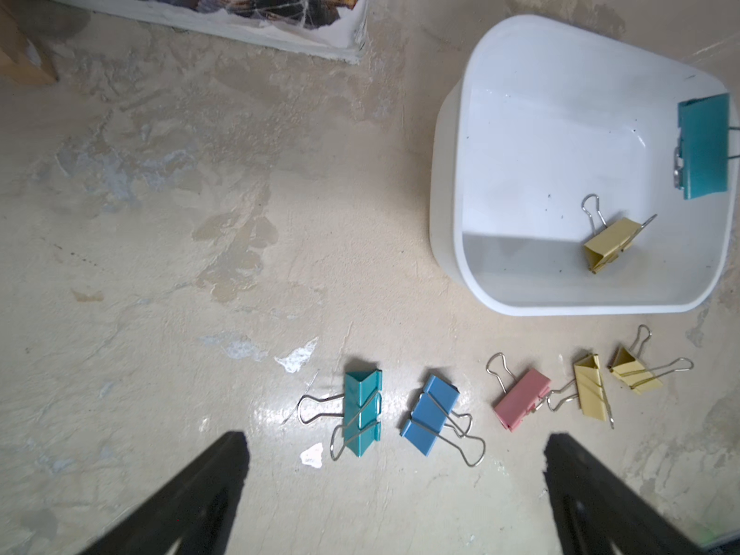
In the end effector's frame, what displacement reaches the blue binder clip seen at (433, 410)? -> Shift 1.0 in right, 4.2 in down and 4.1 in forward.
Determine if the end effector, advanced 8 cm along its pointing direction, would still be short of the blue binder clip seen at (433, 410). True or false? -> true
